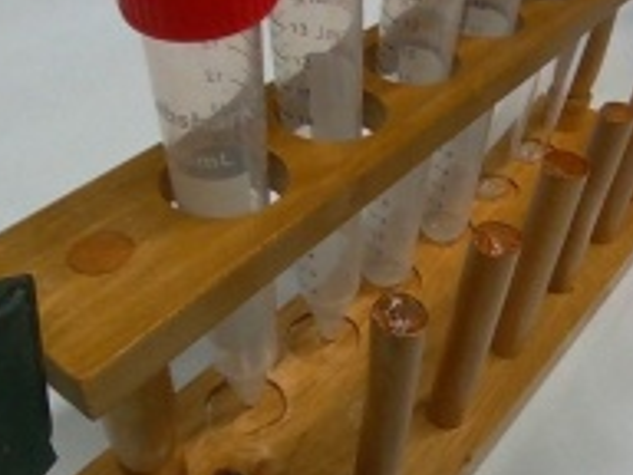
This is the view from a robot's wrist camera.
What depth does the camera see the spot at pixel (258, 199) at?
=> 11.9 cm
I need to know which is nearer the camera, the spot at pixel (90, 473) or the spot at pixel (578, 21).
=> the spot at pixel (90, 473)
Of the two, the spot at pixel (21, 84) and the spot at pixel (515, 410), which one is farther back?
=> the spot at pixel (21, 84)
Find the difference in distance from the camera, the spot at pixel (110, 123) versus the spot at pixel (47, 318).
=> 20.0 cm
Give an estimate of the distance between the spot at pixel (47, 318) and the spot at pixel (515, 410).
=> 12.8 cm
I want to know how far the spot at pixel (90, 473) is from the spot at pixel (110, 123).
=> 17.7 cm
